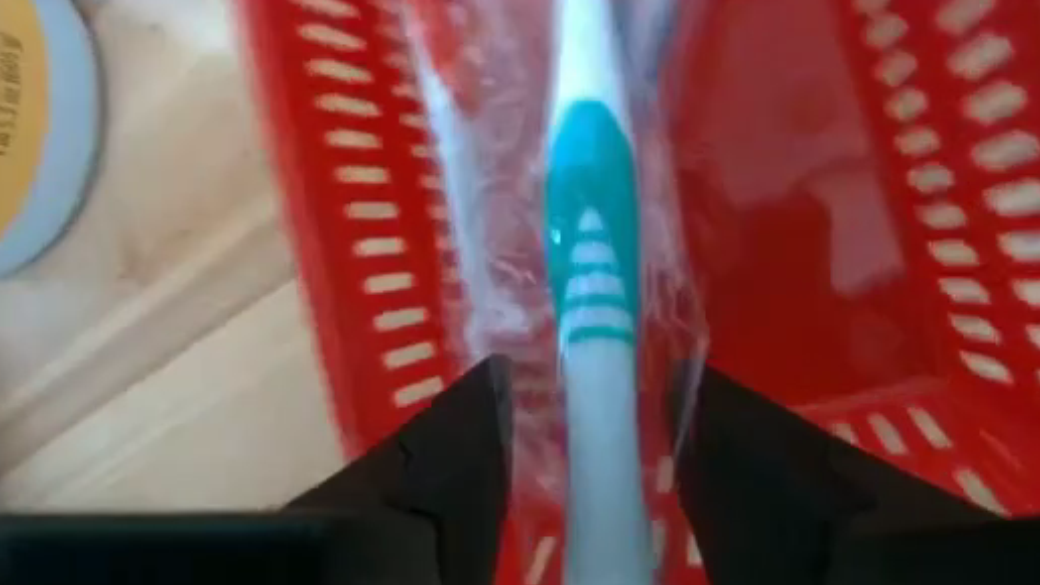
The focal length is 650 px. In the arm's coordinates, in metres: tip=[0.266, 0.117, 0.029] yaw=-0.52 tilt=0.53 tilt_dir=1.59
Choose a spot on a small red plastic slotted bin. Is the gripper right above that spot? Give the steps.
Small red plastic slotted bin: pixel (924, 222)
Spot straight below the gripper: (632, 377)
Gap right in the image ~ 0.060 m
Gap up in the image ~ 0.031 m
Image right, in the arm's axes = (cos(yaw), sin(yaw)) = (cos(-0.52), sin(-0.52)) = (0.868, -0.497)
Image up, in the arm's axes = (-sin(yaw), cos(yaw)) = (0.497, 0.868)
Move = gap right * image right + gap up * image up = 0.060 * (0.868, -0.497) + 0.031 * (0.497, 0.868) = (0.067, -0.003) m
Goal = tip + move = (0.266, 0.117) + (0.067, -0.003) = (0.333, 0.114) m
Distance to move = sqrt(0.067**2 + (-0.003)**2) = 0.067 m
Lined up (within 0.02 m)? 0.067 >= 0.02, so no
